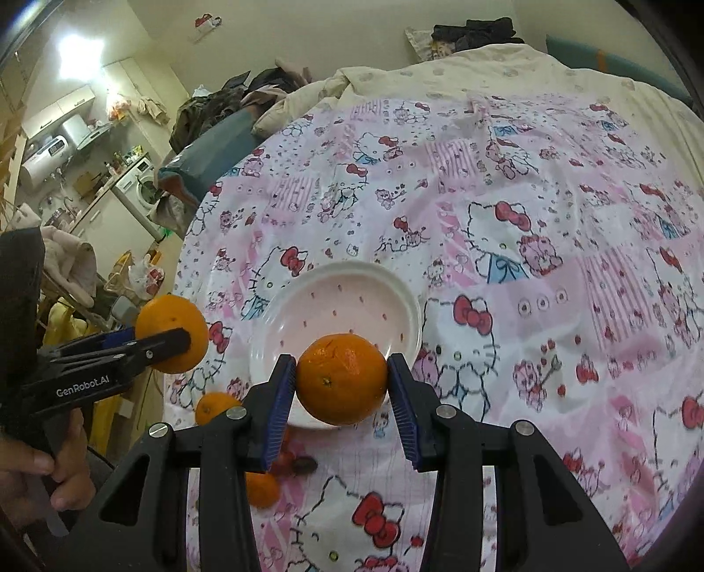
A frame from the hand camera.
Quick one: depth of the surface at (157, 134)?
Maybe 81.9 in.
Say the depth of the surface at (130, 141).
Close to 75.0 in.
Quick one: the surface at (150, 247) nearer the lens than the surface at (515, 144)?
no
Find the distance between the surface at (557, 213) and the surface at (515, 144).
Roughly 7.7 in in a straight line.
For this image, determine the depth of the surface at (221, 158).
About 22.0 in from the camera.
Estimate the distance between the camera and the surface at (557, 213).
About 9.9 in from the camera.
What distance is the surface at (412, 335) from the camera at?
It's about 9.9 in away.
